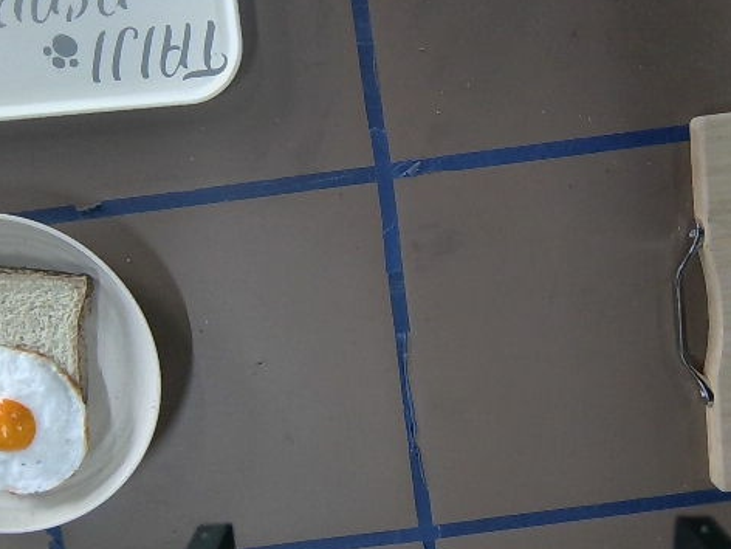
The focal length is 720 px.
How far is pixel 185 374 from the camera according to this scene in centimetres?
46.3

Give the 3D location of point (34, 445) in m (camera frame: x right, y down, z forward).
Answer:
(-0.199, 0.103, 0.442)

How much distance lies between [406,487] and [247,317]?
152 mm

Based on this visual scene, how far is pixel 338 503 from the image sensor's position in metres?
0.473

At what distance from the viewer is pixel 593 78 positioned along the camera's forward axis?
427 millimetres

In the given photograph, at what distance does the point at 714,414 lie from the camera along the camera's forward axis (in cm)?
44.5

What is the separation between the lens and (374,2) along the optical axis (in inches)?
16.69

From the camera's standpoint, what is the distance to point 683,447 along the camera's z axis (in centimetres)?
46.1

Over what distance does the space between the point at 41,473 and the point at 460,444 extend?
261 millimetres

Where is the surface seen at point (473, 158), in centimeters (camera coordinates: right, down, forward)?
(6.6, -7.0, 43.6)

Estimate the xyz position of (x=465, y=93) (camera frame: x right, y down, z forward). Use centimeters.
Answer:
(6.0, -10.8, 43.1)

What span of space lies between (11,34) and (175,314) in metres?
0.189

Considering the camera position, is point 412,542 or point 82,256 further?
point 412,542

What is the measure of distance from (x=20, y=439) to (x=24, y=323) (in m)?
0.069

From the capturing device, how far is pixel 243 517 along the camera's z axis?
1.564ft

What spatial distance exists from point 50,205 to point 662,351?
392 millimetres

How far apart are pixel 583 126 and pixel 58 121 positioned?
1.037 ft

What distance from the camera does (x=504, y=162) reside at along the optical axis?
436 mm

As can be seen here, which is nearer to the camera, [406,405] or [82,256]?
[82,256]

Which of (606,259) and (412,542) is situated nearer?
(606,259)

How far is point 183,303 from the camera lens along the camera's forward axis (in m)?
0.456
